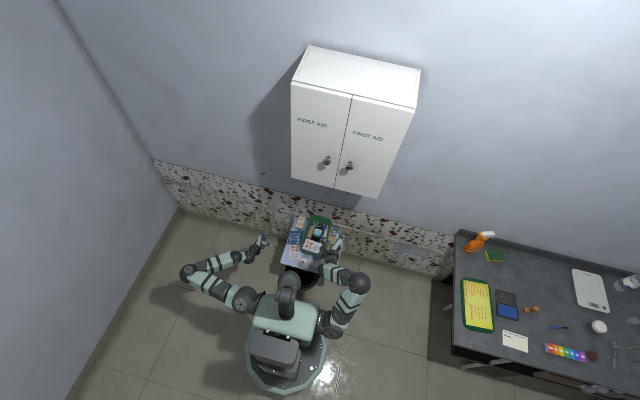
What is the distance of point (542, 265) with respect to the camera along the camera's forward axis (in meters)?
1.818

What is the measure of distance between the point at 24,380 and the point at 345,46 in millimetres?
2164

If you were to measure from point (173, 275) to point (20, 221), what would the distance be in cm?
117.1

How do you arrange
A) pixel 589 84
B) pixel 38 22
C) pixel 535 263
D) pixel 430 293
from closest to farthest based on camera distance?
pixel 589 84
pixel 38 22
pixel 535 263
pixel 430 293

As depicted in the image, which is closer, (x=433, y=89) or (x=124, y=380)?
(x=433, y=89)

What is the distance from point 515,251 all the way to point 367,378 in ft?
4.146

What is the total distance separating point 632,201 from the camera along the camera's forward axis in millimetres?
1346

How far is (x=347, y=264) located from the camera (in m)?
2.531

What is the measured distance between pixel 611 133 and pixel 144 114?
6.863 feet

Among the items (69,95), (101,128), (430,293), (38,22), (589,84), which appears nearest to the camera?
(589,84)

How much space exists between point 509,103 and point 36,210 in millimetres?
1996

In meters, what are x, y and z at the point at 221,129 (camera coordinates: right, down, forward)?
(-0.518, -0.370, 1.635)

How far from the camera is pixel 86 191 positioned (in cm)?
162.5

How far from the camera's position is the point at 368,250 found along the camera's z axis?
2.377 m

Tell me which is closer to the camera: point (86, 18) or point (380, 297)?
point (86, 18)

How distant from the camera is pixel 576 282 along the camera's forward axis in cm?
175.8

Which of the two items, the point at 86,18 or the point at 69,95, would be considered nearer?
the point at 86,18

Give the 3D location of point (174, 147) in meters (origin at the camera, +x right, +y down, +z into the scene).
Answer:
(-0.882, -0.318, 1.886)

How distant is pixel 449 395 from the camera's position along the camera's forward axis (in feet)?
6.881

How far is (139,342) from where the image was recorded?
2.124 metres

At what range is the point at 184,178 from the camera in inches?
85.09

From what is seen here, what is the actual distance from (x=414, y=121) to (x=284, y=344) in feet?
3.344

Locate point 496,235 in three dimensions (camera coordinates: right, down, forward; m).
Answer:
(1.025, 0.206, 1.807)
